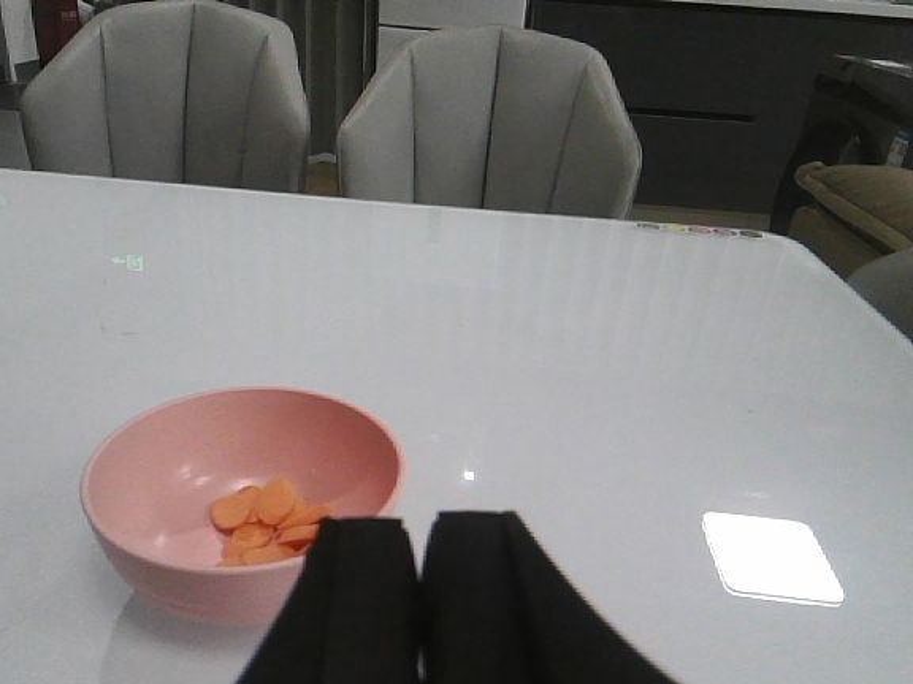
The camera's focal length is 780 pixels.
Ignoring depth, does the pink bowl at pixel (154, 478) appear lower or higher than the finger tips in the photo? The pink bowl at pixel (154, 478) is higher in the photo.
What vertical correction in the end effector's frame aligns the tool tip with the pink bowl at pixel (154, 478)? Shift 11 centimetres down.
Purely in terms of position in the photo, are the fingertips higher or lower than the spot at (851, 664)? In the photo, the fingertips appear higher than the spot at (851, 664).
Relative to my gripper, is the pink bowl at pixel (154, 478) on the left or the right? Left, that's it.
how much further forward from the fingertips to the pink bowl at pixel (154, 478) About 22 centimetres.
